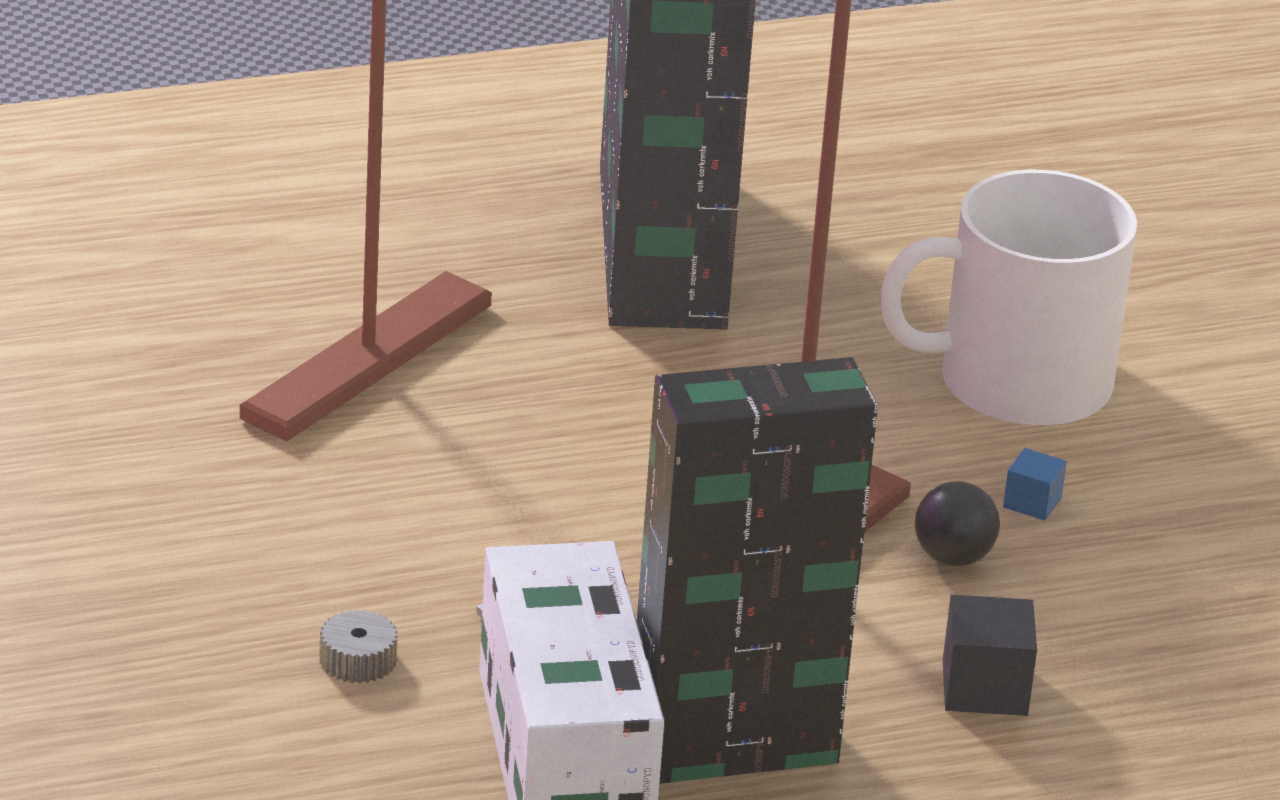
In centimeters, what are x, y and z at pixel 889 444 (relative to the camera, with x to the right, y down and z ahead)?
(12.2, 2.2, 215.4)

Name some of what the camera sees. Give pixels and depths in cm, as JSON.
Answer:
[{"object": "box", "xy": [754, 562], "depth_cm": 186.9}, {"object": "mug", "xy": [1028, 296], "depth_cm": 213.6}]

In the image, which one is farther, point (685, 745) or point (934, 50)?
point (934, 50)

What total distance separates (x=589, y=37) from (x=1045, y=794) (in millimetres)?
2111

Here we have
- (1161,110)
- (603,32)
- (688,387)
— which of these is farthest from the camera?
(603,32)

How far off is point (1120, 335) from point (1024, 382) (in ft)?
0.193

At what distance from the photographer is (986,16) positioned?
8.262ft

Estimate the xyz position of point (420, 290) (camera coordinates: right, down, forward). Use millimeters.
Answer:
(-110, -55, 2222)

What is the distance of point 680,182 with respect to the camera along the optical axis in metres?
2.180

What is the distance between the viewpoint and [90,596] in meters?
2.014

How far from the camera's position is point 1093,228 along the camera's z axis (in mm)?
2197

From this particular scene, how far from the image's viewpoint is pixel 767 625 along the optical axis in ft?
6.201

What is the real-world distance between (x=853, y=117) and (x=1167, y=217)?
0.186 metres

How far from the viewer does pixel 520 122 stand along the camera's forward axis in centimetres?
238.9

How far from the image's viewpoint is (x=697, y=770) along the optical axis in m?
1.926

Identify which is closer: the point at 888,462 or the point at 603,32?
the point at 888,462

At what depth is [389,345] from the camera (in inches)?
85.76

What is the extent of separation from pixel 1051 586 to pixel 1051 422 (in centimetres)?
13.5
